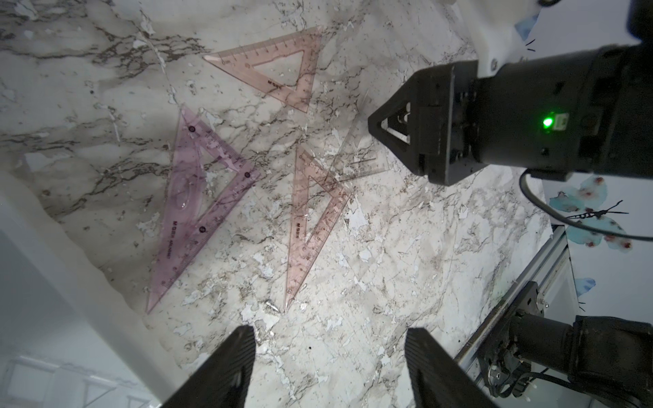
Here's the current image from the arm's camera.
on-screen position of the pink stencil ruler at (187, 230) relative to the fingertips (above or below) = Above.
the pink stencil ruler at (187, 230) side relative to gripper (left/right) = Left.
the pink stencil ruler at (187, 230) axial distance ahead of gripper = 0.08 m.
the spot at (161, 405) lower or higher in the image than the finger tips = Lower.
